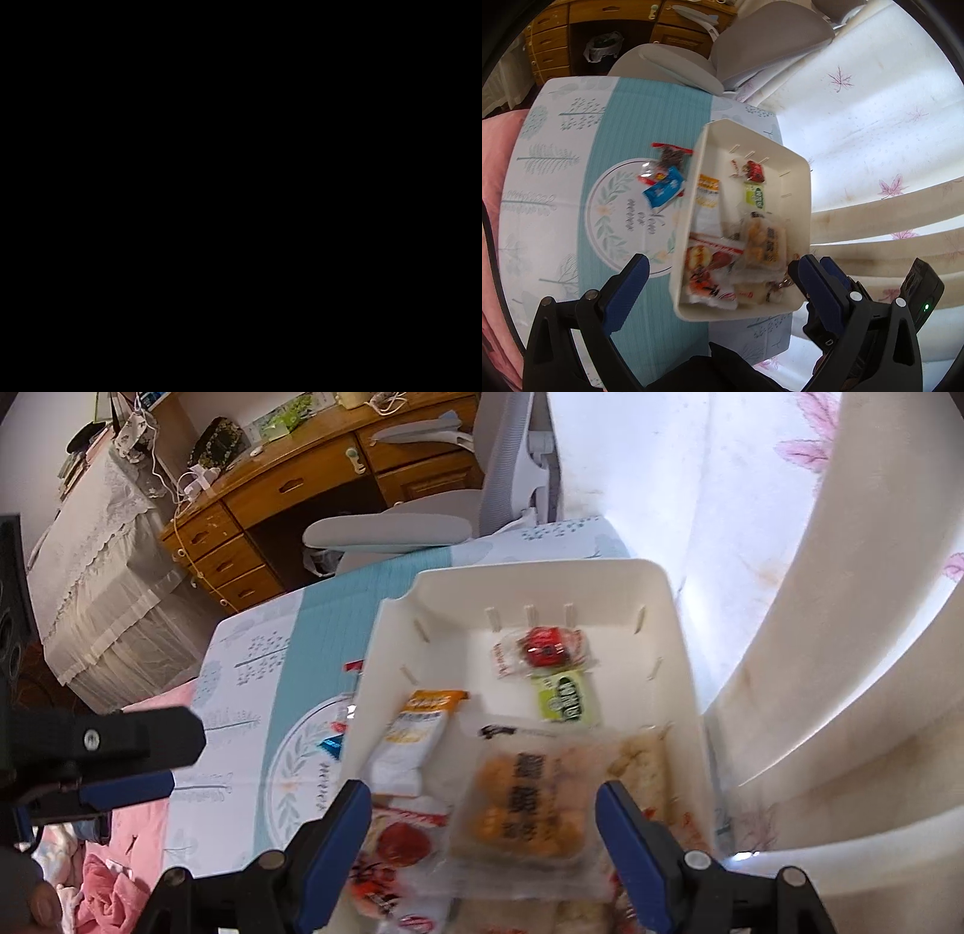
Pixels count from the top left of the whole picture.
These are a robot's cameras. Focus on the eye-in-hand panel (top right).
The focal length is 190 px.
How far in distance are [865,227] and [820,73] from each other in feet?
1.114

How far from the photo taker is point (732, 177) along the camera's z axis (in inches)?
15.03

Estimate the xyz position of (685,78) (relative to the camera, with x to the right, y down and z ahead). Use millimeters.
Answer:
(-84, -284, 345)

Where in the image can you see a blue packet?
[662,189]

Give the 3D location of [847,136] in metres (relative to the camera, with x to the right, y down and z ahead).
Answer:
(0.281, -0.152, 0.327)

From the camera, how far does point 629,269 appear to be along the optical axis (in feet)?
0.291

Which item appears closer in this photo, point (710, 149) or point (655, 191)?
point (655, 191)

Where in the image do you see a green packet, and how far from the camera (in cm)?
(756, 195), 38.0 cm

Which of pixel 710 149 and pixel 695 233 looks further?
pixel 710 149

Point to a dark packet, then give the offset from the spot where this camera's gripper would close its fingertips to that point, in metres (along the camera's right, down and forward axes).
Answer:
[670, 156], offset (-0.089, -0.120, 0.180)

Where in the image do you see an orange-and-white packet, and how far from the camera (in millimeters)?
(706, 195), 300 millimeters

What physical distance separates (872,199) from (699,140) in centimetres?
32.3

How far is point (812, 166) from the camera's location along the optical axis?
1.329ft

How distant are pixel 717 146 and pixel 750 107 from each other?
185 mm

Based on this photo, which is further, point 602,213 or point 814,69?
point 814,69

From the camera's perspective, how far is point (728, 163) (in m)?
0.384

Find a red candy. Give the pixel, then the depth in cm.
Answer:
(755, 171), 36.9 cm

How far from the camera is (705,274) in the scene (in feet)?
0.780

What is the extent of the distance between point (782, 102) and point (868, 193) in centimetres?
33.7

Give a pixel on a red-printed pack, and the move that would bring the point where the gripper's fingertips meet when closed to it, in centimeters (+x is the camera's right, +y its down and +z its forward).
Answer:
[707, 264], offset (-1.9, 4.7, 10.9)

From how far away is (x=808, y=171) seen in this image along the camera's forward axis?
37.7 centimetres

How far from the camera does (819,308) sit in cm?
7.4

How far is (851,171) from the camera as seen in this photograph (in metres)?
0.294
